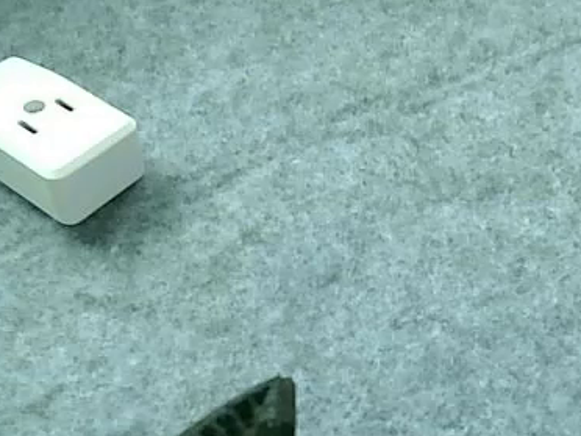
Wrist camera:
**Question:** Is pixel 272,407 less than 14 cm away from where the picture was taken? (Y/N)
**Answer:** Y

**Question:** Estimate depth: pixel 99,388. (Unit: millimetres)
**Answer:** about 177 mm

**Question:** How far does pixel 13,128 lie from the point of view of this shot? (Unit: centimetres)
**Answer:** about 19.0 cm

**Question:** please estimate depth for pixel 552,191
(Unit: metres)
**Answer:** about 0.192 m

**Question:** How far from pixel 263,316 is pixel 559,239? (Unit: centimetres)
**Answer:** about 8.2 cm

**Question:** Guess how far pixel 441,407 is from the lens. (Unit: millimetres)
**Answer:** about 165 mm

